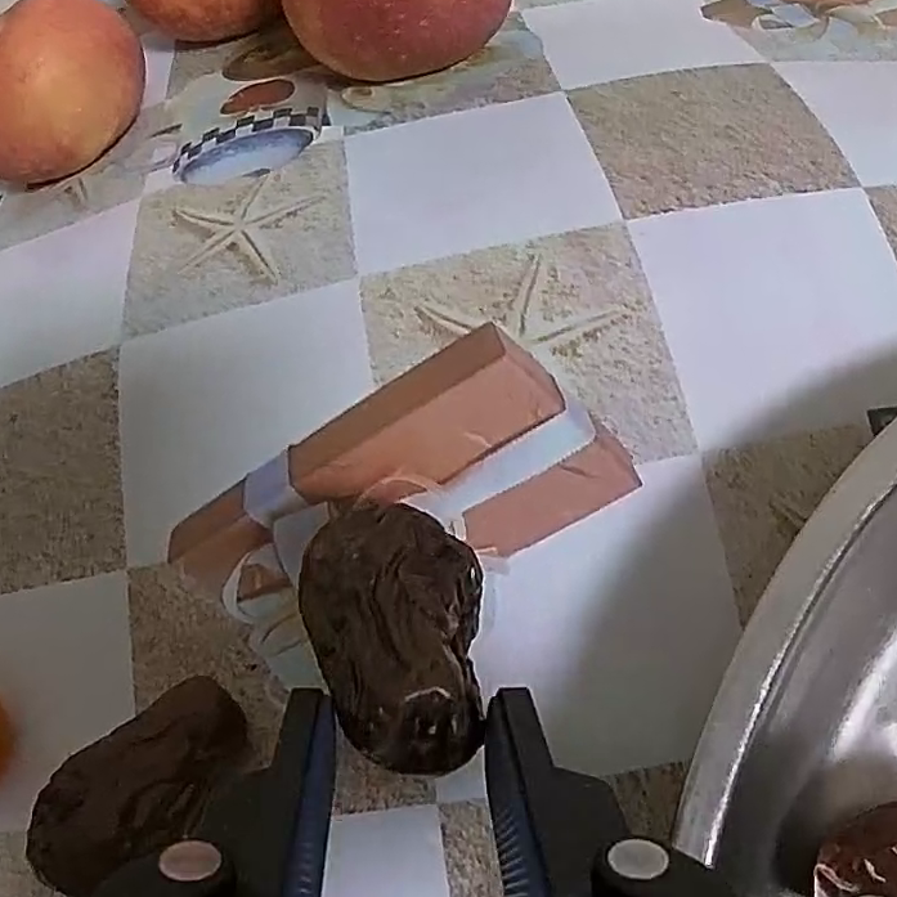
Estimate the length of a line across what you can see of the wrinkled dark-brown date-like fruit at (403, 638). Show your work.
Physical span: about 2.7 cm
Edges: (309, 638), (472, 638)
Apparent span = 472 - 309 = 163 px
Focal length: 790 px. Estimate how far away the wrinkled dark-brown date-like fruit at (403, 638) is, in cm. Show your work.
Depth = focal length * physical span / apparent span = 790 * 2.7 / 163 = 13.1 cm
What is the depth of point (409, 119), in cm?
21.0
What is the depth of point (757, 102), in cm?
18.2
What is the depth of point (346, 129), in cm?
21.4
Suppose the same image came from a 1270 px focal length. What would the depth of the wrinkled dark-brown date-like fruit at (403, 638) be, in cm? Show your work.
Depth = focal length * physical span / apparent span = 1270 * 2.7 / 163 = 21.0 cm
